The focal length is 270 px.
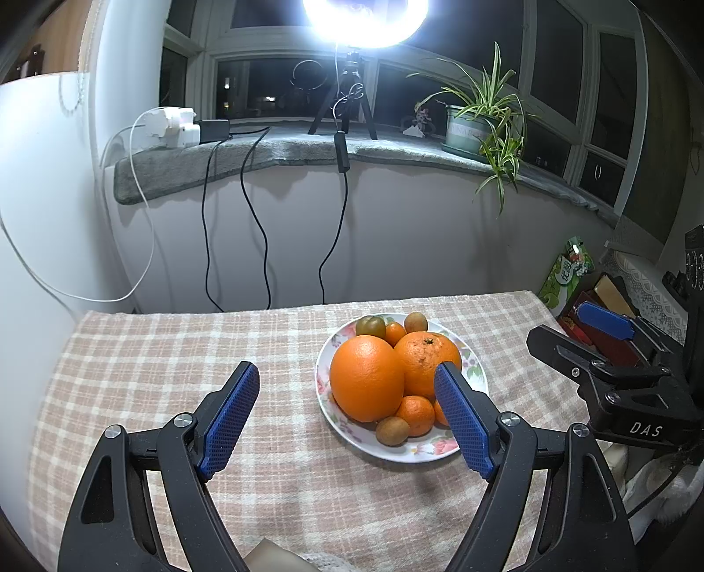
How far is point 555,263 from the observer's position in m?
0.692

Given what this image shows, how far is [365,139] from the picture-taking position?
45.5 centimetres

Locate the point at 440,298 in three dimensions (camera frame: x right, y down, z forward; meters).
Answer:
(0.149, 0.011, 0.412)

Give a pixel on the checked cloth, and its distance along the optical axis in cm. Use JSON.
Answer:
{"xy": [176, 379], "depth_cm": 24.4}

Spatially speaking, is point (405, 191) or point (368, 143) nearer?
point (368, 143)

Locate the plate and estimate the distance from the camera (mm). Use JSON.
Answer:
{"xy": [478, 376], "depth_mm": 256}

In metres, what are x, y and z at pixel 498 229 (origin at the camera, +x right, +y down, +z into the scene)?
(0.373, -0.154, 0.576)

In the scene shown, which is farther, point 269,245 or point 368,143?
point 269,245

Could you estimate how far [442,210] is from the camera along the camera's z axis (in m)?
0.515

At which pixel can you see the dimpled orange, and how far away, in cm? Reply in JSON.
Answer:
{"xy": [427, 363], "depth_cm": 23.1}

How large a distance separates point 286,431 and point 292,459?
0.029 meters

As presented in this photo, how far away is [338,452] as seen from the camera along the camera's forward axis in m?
0.214

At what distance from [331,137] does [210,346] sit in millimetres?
379

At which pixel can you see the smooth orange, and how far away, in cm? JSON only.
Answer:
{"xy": [366, 377], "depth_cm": 20.4}

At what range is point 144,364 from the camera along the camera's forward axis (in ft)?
0.814

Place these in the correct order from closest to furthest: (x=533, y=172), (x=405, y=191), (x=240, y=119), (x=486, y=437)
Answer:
(x=486, y=437)
(x=405, y=191)
(x=533, y=172)
(x=240, y=119)

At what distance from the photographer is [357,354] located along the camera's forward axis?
0.215 metres

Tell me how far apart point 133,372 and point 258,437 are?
6.90 inches

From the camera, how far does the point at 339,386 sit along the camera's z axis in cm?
21.0

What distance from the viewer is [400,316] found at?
1.048 ft

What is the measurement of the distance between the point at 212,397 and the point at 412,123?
48.62 inches
